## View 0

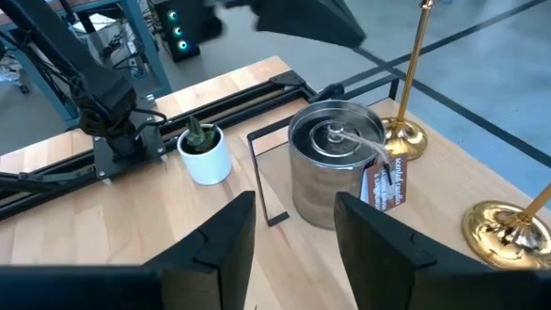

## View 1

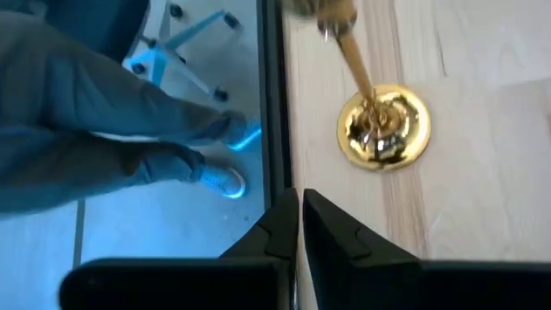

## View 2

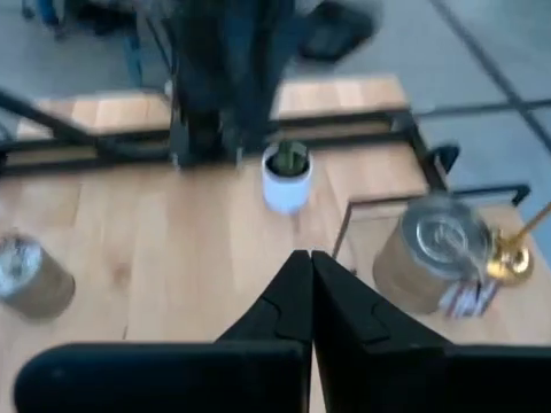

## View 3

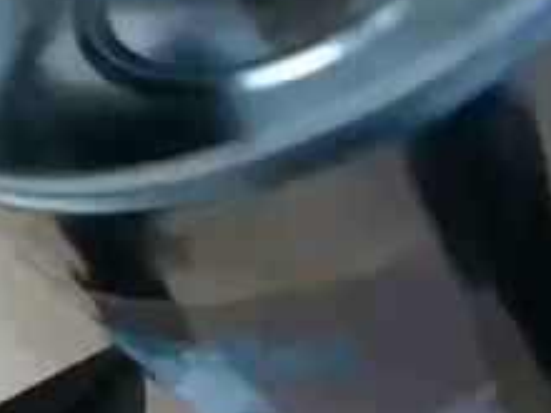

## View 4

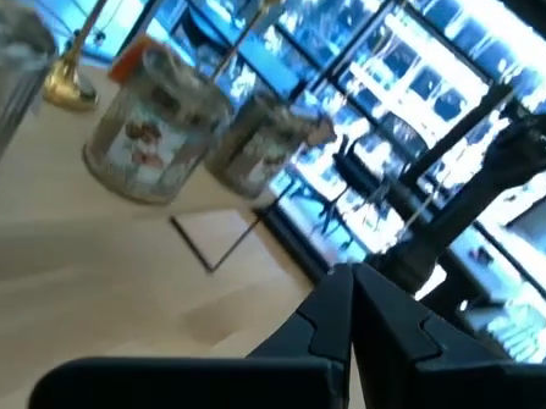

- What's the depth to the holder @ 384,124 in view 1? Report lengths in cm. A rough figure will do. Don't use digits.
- Twenty-one centimetres.
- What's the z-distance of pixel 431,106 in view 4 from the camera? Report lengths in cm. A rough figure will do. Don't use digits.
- Three hundred twenty centimetres.
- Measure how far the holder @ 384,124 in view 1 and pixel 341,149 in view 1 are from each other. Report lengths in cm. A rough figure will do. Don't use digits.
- Four centimetres.
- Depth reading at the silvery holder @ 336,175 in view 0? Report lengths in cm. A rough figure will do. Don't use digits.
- Twenty-two centimetres.
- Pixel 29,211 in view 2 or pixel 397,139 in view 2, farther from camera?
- Pixel 397,139 in view 2.
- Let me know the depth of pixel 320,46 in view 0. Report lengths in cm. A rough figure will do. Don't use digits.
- Two hundred fifty centimetres.
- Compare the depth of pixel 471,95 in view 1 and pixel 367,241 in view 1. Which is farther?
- Pixel 471,95 in view 1.
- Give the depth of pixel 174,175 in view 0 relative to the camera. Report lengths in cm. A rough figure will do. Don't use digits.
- Fifty-four centimetres.
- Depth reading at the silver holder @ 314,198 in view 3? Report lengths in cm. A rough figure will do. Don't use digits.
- Six centimetres.
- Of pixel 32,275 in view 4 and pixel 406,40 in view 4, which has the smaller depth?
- Pixel 32,275 in view 4.
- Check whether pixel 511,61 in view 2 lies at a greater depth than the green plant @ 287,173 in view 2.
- Yes.
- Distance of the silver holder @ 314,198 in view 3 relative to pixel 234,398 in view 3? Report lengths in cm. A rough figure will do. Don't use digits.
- Three centimetres.
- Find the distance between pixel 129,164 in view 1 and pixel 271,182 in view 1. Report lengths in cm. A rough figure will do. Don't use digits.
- Eighty-nine centimetres.
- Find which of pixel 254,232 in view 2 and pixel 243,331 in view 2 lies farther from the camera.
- Pixel 254,232 in view 2.
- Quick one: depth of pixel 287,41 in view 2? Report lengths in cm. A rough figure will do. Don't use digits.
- Twenty-one centimetres.
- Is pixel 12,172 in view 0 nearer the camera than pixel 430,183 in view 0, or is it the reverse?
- Pixel 430,183 in view 0.
